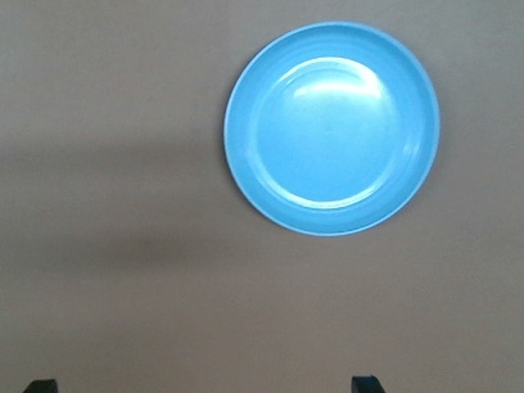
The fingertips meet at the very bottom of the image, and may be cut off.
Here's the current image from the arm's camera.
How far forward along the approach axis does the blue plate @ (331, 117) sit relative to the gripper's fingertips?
0.323 m
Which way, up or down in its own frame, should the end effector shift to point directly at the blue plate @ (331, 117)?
Up
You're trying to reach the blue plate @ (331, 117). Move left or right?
Right
